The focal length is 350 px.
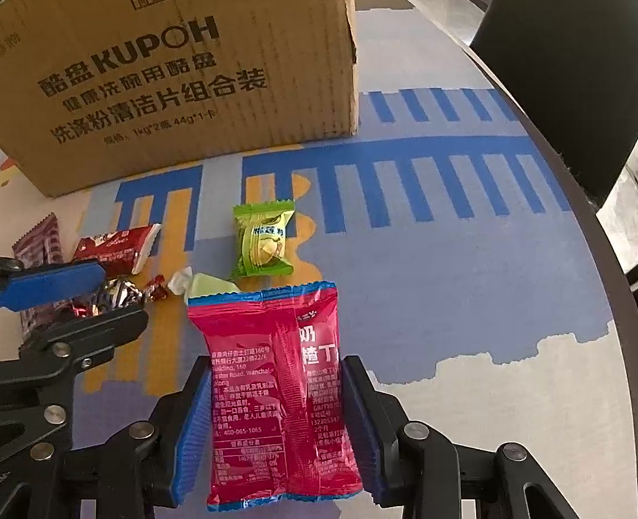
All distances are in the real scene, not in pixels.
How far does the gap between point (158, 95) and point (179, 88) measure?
0.47 inches

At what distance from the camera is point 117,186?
0.203 metres

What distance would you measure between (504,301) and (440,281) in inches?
1.33

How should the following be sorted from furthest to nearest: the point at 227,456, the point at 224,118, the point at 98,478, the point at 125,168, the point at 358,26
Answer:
1. the point at 358,26
2. the point at 125,168
3. the point at 224,118
4. the point at 227,456
5. the point at 98,478

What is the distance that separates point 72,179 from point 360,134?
19.8 centimetres

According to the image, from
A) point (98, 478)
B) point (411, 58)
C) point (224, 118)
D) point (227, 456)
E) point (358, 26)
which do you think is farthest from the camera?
point (358, 26)

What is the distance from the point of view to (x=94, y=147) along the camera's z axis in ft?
0.570

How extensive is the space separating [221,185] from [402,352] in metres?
0.134

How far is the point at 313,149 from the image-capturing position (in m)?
0.201

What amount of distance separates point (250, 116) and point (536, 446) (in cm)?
21.7

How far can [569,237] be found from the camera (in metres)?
0.160

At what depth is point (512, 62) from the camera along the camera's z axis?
512 mm

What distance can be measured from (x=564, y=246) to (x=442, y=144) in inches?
3.76

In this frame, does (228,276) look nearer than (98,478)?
No

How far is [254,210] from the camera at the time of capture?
0.170 meters

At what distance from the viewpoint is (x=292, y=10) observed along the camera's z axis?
12.4cm

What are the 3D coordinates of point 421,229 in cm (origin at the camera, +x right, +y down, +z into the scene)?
(5.2, -1.5, 16.9)

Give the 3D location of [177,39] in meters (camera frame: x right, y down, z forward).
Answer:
(-0.061, -0.103, 0.127)

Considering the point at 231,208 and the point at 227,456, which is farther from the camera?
the point at 231,208

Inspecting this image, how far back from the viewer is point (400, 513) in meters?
0.106

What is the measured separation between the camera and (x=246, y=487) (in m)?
0.095

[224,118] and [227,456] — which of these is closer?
[227,456]

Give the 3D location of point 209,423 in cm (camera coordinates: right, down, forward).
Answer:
(-3.4, 5.2, 9.8)
